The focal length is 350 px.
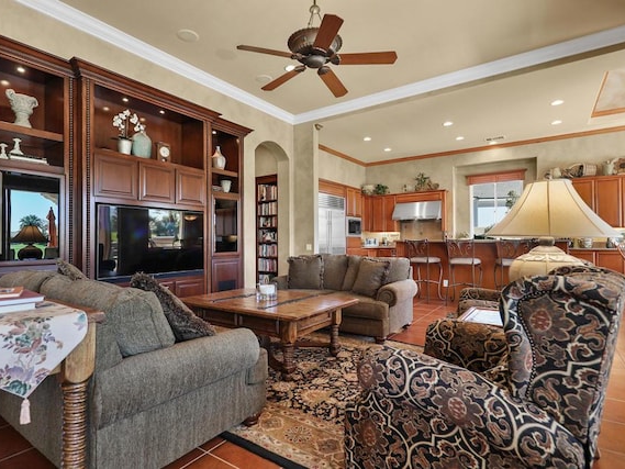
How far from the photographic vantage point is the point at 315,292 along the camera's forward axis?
13.3ft

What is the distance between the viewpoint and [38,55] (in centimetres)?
294

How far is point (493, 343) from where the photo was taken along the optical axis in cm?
182

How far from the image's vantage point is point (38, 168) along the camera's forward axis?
9.64 feet

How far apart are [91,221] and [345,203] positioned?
19.2ft

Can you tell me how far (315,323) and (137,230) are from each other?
213 cm

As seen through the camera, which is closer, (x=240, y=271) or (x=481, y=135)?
(x=240, y=271)

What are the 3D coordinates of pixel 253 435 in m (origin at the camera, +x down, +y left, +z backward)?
(1.14, 0.34, -1.98)

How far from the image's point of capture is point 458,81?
14.8 feet

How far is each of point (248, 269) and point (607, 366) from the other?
4544mm

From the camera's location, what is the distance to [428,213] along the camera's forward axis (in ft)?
27.3

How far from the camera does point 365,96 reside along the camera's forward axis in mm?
5177

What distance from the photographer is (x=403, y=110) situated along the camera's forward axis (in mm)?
5638

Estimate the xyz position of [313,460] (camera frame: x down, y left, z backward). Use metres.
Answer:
(1.13, 0.00, -1.76)

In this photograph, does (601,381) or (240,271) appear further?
(240,271)

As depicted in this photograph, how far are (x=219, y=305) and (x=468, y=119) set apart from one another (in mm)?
5331

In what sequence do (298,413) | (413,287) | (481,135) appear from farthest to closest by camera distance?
(481,135)
(413,287)
(298,413)

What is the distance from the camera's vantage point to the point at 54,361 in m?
1.17

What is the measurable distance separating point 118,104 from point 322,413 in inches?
148

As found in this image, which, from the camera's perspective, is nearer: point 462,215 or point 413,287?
point 413,287

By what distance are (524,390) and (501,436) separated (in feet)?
0.51

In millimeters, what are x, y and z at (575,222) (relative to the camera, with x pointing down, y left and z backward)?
(-59, -1293, -1780)

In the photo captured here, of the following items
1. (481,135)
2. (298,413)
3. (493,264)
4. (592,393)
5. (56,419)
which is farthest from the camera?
(481,135)
